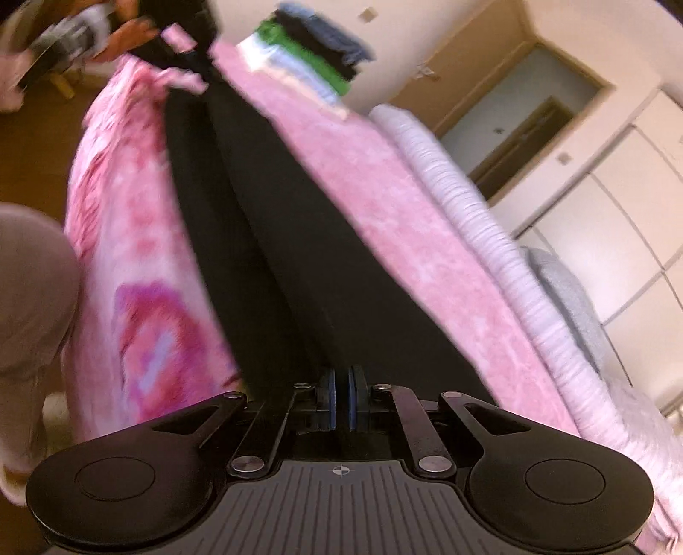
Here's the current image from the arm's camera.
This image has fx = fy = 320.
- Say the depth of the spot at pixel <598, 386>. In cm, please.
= 61.2
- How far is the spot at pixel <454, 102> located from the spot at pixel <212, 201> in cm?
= 266.1
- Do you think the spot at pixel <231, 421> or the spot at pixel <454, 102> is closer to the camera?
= spot at pixel <231, 421>
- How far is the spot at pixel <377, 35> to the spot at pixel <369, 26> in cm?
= 9.2
